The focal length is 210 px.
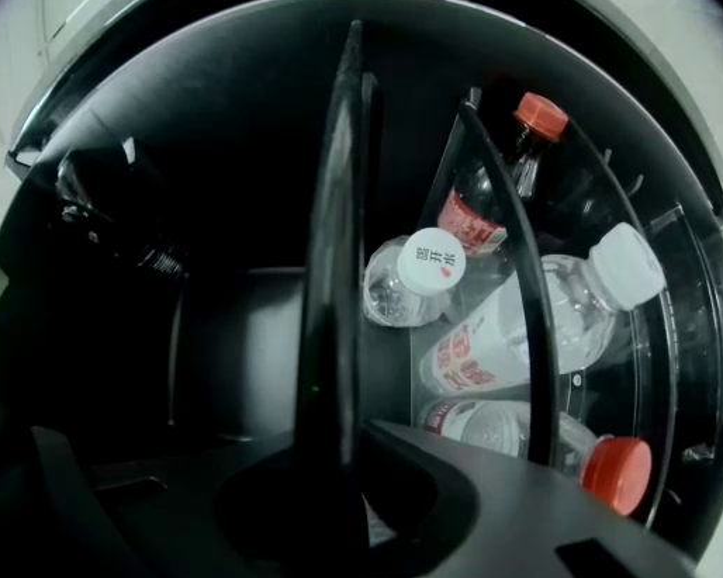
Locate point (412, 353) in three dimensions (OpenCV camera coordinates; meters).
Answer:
(0.071, 0.088, 0.281)

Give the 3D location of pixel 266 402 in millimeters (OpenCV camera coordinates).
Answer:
(-146, 174, 281)

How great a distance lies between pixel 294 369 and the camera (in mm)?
295

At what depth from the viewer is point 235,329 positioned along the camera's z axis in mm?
319

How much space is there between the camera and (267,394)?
285mm

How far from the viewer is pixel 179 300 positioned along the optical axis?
0.335 m

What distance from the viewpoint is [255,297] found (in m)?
0.337

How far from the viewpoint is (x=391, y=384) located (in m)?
0.272

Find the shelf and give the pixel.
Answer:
(334,232)

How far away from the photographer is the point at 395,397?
0.870 ft

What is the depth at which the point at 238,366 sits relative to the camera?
0.981 ft
